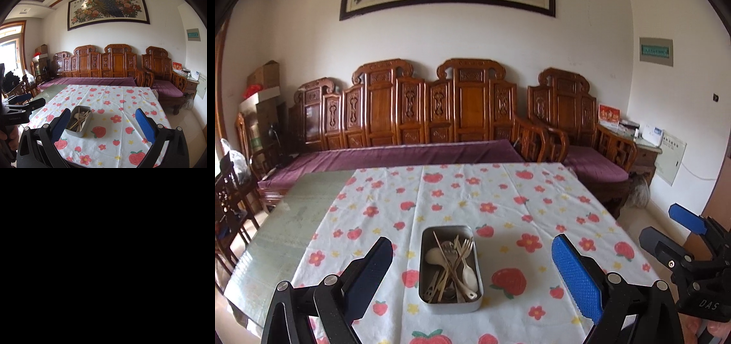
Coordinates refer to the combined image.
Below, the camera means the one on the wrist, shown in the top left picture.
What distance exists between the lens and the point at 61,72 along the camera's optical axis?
1.761m

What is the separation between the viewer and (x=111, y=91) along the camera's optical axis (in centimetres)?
79.0

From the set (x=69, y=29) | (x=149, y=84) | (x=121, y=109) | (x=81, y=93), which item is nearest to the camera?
(x=121, y=109)

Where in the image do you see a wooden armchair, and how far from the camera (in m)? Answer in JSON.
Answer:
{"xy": [167, 83], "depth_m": 1.102}

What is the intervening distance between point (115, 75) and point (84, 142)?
1.305 metres

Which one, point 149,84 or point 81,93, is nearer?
point 81,93

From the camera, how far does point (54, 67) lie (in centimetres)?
179.1

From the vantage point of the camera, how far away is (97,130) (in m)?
0.395

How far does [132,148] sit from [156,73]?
1451 mm

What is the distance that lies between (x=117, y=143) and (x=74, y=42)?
1904 millimetres

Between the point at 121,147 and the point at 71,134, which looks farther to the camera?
the point at 71,134

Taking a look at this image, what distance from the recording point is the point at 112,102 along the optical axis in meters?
0.626

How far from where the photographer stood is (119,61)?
1416 millimetres

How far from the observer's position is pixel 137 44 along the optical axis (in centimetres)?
127.1

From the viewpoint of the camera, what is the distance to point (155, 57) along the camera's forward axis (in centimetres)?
121.4

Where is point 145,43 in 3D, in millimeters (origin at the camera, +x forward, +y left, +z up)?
(1221, -815, 841)

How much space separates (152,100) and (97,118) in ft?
1.625

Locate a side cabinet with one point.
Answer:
(191, 84)

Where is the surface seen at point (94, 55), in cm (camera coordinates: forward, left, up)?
(150.0, 17.0, 63.1)
